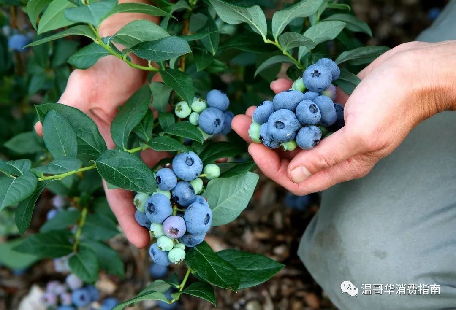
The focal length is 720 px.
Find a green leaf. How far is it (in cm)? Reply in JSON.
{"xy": [79, 127], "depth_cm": 47.3}
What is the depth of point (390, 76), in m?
0.451
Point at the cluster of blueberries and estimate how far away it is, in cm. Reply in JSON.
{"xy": [177, 208], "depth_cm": 46.0}
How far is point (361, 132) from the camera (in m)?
0.436
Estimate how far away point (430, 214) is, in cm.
52.8
